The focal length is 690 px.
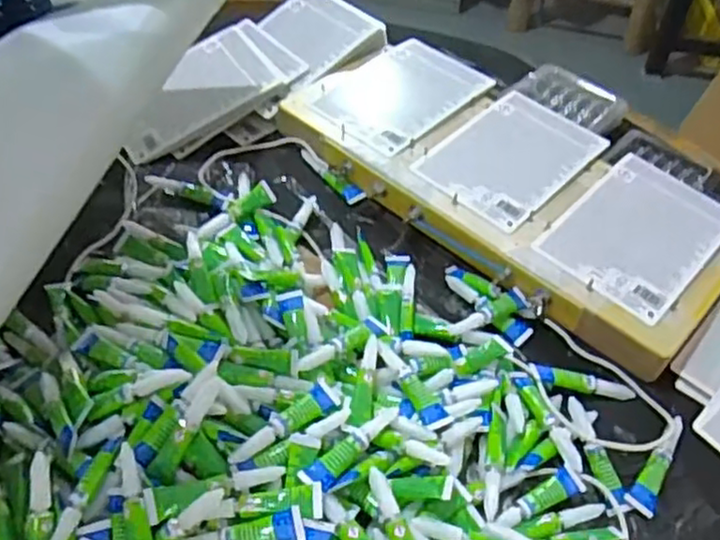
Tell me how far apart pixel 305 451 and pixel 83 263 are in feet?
0.896

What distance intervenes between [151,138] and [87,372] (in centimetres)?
28.0

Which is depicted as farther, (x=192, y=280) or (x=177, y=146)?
(x=177, y=146)

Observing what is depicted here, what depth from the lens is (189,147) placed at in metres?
0.682

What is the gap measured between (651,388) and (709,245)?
13.9 centimetres

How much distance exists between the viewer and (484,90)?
710mm

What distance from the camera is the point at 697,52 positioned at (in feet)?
6.990

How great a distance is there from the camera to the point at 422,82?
2.333ft

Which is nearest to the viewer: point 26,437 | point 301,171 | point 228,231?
point 26,437

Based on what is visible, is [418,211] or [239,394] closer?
[239,394]

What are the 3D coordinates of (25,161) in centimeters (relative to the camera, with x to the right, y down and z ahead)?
(-20.2, -6.5, 42.1)

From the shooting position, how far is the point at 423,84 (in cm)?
70.7

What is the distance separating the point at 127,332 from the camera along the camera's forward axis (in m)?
0.501

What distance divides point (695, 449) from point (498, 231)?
8.77 inches

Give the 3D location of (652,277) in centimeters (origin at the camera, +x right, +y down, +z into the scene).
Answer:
(23.5, 0.6, 55.3)

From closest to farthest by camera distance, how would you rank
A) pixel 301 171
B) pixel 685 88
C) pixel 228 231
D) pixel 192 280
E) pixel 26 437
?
pixel 26 437 → pixel 192 280 → pixel 228 231 → pixel 301 171 → pixel 685 88

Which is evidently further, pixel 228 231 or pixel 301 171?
pixel 301 171

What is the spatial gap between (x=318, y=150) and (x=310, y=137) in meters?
0.015

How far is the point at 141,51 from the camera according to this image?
0.514 meters

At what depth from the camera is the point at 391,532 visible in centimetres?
40.9

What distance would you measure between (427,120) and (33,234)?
15.17 inches

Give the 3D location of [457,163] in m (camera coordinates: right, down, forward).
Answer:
(0.089, -0.097, 0.632)

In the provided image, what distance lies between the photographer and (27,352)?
51.2 cm
